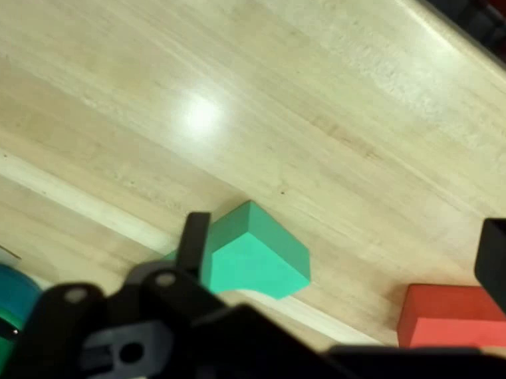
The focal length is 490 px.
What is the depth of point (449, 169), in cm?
35.4
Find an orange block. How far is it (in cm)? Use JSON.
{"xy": [453, 326], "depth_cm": 40.2}
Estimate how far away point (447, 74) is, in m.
0.310
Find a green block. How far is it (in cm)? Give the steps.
Position in the image: (259, 266)
Edges: (254, 290), (261, 207)
Size in pixels = sqrt((261 - 254)^2 + (290 - 207)^2) = 83 px
Real size ≈ 6.7 cm
Distance from the camera = focal length * real size / size in pixels = 490 * 6.7 / 83 = 39.6 cm
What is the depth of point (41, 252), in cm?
43.5
